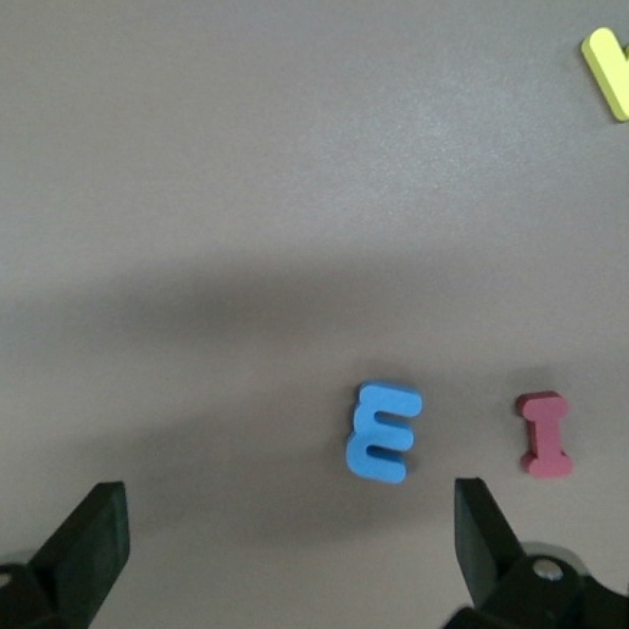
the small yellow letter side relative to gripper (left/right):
right
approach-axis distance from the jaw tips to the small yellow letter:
4 centimetres
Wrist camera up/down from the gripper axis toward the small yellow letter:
up
